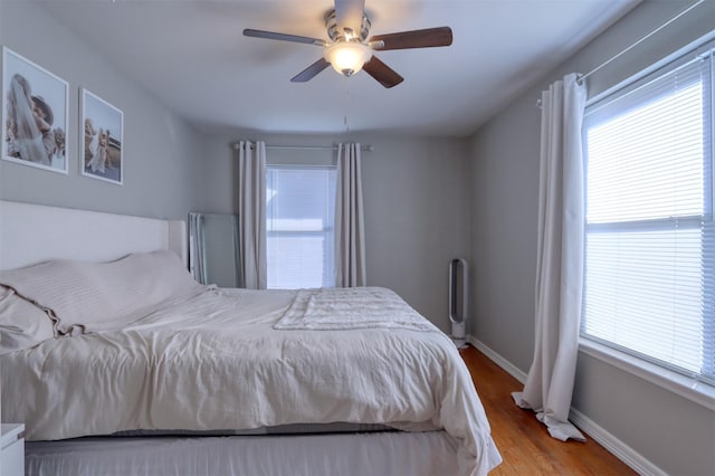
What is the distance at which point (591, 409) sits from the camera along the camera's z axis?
194 centimetres

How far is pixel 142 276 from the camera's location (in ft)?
6.81

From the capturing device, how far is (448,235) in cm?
390

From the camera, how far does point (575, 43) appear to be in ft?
6.61

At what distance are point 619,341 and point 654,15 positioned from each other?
172 cm

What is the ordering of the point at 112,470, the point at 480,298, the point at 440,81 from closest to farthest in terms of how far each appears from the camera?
the point at 112,470 < the point at 440,81 < the point at 480,298

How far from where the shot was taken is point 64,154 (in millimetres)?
1866

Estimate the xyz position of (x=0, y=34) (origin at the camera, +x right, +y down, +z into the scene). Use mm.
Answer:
(-1682, -961, 1511)

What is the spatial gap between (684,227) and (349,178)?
283 cm

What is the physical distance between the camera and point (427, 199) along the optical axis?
389 cm

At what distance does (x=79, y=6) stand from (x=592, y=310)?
3.44m

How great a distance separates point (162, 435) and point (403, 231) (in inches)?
120

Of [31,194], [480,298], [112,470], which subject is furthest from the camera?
[480,298]

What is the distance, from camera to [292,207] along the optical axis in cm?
384

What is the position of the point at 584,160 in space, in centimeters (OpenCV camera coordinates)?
(147, -50, 207)

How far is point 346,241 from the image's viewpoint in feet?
12.1

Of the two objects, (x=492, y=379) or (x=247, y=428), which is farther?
(x=492, y=379)

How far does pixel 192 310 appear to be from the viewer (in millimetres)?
1974

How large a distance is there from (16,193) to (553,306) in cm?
307

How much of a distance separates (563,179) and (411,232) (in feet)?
6.58

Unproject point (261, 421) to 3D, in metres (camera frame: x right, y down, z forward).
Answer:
(-0.38, 0.73, 1.27)

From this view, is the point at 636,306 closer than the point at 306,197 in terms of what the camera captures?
Yes

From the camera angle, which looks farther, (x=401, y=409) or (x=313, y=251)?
(x=313, y=251)
